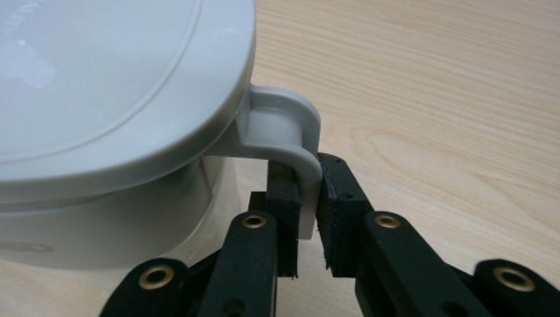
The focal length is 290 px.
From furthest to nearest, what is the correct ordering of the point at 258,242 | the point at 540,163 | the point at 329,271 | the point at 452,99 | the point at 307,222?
the point at 452,99 > the point at 540,163 > the point at 329,271 > the point at 307,222 > the point at 258,242

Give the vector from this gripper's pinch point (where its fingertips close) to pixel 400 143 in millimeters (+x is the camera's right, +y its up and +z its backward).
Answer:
(73, 17, -82)

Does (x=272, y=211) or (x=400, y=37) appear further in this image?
(x=400, y=37)

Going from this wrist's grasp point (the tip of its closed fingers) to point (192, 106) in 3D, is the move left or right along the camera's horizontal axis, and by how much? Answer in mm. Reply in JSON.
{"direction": "left", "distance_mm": 26}

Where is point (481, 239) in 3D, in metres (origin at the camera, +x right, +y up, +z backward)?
(0.112, -0.045, -0.158)

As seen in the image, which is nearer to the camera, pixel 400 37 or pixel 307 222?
pixel 307 222

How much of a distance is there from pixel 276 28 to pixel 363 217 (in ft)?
0.773

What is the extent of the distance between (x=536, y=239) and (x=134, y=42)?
0.700ft

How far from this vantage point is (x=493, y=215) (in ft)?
0.547

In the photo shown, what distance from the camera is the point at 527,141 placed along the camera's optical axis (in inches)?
7.89

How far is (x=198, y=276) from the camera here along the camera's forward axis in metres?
0.064

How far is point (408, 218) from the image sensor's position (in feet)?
0.536

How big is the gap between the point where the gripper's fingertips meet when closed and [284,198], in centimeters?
3.7

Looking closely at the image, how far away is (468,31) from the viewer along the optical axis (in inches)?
10.97

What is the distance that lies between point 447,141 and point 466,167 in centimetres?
2.1

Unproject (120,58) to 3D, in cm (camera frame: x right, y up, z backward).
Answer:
(-3.4, 2.2, -6.2)

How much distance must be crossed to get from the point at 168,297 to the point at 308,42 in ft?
0.799

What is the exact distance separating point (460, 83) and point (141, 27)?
24.7cm

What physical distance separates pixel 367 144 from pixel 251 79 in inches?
4.00

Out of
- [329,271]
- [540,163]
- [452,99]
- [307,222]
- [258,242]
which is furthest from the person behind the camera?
[452,99]

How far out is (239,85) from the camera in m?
0.062

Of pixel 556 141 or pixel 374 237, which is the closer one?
pixel 374 237

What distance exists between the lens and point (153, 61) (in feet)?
0.203

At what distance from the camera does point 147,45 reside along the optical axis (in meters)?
0.064

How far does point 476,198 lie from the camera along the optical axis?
17.3cm

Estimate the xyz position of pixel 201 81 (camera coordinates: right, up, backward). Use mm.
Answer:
(-16, 16, -60)

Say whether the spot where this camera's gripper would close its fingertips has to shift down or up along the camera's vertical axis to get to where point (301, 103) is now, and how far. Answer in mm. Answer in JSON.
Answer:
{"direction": "up", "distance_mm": 23}
